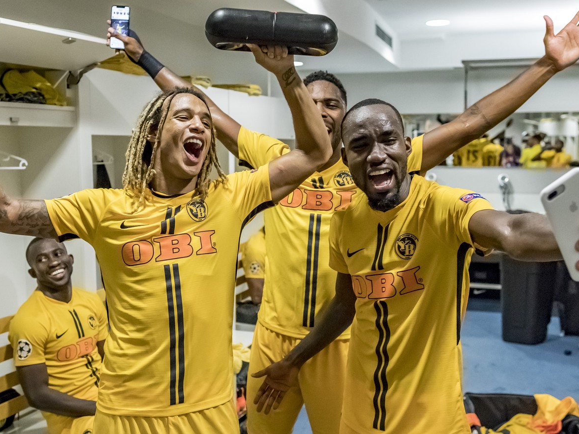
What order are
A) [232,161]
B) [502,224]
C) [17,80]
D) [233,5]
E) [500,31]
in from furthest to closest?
[500,31] > [232,161] > [233,5] > [17,80] > [502,224]

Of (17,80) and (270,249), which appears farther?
(17,80)

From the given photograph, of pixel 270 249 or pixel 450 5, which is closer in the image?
pixel 270 249

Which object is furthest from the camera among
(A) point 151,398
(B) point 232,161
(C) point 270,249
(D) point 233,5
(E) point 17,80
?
(B) point 232,161

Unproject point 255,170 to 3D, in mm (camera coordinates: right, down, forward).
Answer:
(-101, -138, 1733)

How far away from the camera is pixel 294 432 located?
3.41 metres

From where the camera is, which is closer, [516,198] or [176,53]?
[176,53]

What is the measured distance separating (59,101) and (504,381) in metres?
3.54

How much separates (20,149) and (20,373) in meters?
1.23

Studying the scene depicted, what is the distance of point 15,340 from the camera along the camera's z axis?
2.77 meters

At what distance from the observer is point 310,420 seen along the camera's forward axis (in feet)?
7.05

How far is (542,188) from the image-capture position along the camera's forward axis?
6.65 metres

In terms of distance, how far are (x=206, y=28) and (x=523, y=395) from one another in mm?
2962

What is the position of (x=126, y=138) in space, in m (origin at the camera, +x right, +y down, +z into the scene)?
(-1.05, -0.51, 3.75)

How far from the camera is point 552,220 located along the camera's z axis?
3.34ft

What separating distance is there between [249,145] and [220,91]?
1.95m

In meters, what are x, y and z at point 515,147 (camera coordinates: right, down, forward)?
(2.46, -0.76, 6.51)

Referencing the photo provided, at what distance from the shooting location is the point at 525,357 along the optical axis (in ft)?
16.1

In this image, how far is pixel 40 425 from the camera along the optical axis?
315 cm

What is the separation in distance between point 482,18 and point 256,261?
10.4 ft

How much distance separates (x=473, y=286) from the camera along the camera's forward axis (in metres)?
6.48

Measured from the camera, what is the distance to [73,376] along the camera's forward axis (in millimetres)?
2850

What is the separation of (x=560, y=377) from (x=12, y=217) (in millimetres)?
4205
